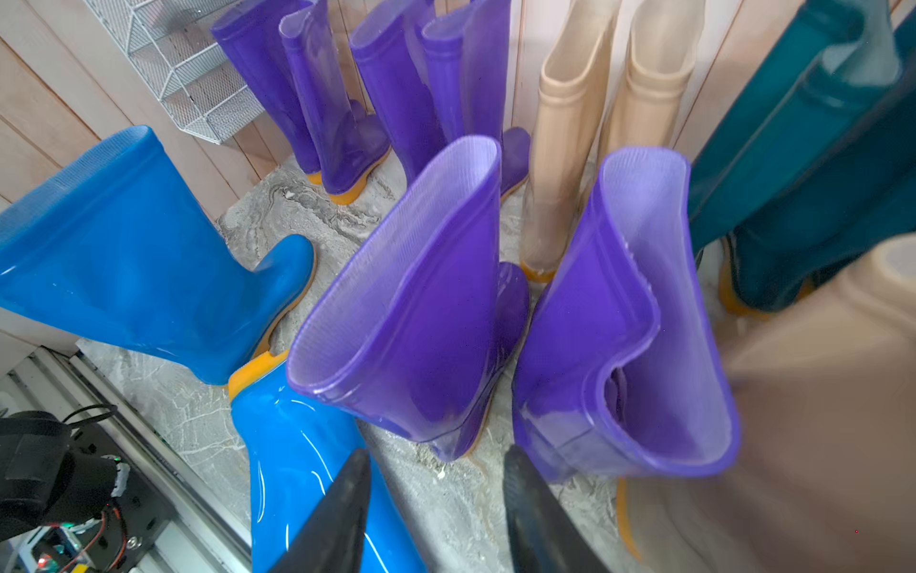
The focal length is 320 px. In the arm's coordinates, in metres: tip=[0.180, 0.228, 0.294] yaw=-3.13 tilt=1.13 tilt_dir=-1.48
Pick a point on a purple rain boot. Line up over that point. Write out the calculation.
Purple rain boot: pixel (411, 331)
Where the gripper would land: (487, 525)
Error right in the picture: about -0.021 m
Error up in the picture: about 0.064 m
Picture right, in the arm's axes = (cos(yaw), sin(yaw)) = (cos(-3.13), sin(-3.13)) = (-1.000, -0.012)
Picture up, in the arm's axes = (-sin(yaw), cos(yaw)) = (0.012, -1.000)
Move = error right * picture right + error up * picture up = -0.021 * (-1.000, -0.012) + 0.064 * (0.012, -1.000) = (0.022, -0.064) m
Goal = tip + move = (0.180, 0.228) + (0.022, -0.064) = (0.202, 0.164) m
Length of the move = sqrt(0.022^2 + (-0.064)^2) = 0.068 m
Lined up before the move (within 0.02 m)? 0.068 >= 0.02, so no
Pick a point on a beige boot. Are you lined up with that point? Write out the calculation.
Beige boot: pixel (577, 64)
Where the gripper would land: (487, 525)
Error right in the picture: about 0.112 m
Error up in the picture: about 0.280 m
Picture right, in the arm's axes = (cos(yaw), sin(yaw)) = (cos(-3.13), sin(-3.13)) = (-1.000, -0.012)
Picture up, in the arm's axes = (-sin(yaw), cos(yaw)) = (0.012, -1.000)
Move = error right * picture right + error up * picture up = 0.112 * (-1.000, -0.012) + 0.280 * (0.012, -1.000) = (-0.109, -0.281) m
Goal = tip + move = (0.180, 0.228) + (-0.109, -0.281) = (0.071, -0.053) m
Length of the move = sqrt((-0.109)^2 + (-0.281)^2) = 0.301 m
Lined up (within 0.02 m)? 0.301 >= 0.02, so no
